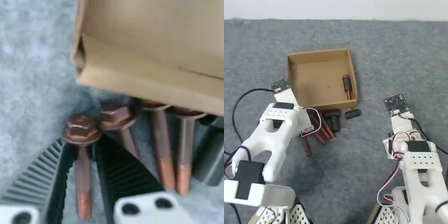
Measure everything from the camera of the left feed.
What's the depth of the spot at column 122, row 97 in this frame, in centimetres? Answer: about 10.7 cm
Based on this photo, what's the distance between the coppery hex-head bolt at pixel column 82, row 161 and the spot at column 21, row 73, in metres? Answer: about 0.054 m
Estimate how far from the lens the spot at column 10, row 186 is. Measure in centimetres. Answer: about 8.1 cm
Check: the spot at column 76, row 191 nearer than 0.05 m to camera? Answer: no
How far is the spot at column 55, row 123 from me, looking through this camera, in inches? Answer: about 4.2 in
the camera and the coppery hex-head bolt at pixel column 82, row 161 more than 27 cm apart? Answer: no
